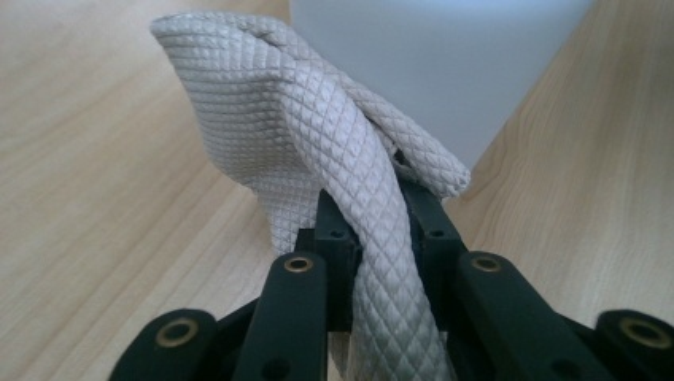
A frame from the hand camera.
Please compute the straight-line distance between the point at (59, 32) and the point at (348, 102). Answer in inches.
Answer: approx 9.6 inches
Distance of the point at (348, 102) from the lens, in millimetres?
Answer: Its depth is about 91 millimetres.
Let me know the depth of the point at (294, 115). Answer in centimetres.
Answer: It's about 9.0 centimetres away.
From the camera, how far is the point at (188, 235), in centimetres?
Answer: Somewhere near 16.7 centimetres.
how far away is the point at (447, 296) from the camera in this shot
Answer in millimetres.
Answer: Around 77 millimetres.
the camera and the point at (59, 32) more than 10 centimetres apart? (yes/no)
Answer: Yes
